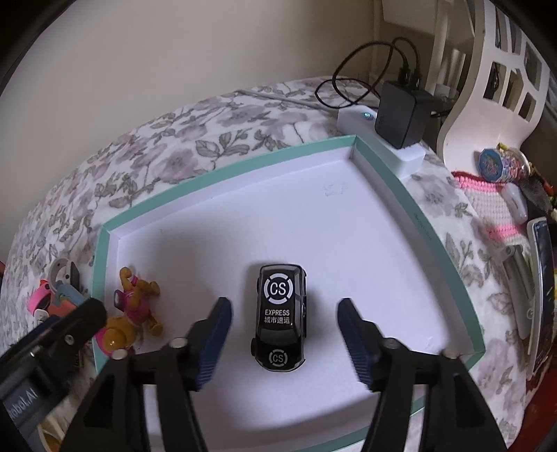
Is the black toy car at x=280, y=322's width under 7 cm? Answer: yes
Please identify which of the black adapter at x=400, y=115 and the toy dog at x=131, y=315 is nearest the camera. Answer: Should be the toy dog.
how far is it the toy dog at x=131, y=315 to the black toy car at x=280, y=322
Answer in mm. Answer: 116 mm
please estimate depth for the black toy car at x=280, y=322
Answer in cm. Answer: That's 11.8 cm.
